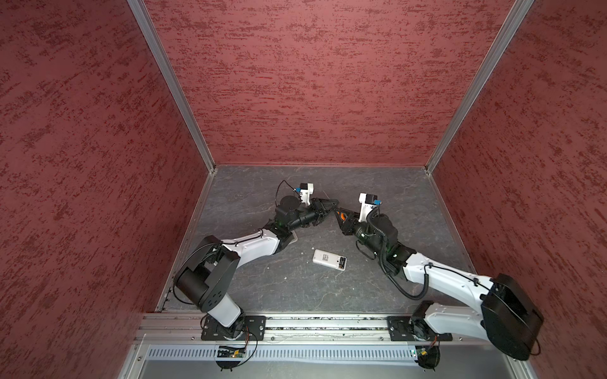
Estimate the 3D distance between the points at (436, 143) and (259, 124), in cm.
88.8
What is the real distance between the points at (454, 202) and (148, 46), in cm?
138.9
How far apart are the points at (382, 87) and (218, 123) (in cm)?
74.5
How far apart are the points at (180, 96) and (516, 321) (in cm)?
122.1
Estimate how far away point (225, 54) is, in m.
0.840
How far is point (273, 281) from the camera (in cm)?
85.1
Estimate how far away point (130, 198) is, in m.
0.712
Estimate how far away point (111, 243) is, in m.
0.641
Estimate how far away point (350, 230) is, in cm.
71.0
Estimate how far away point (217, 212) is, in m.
1.053
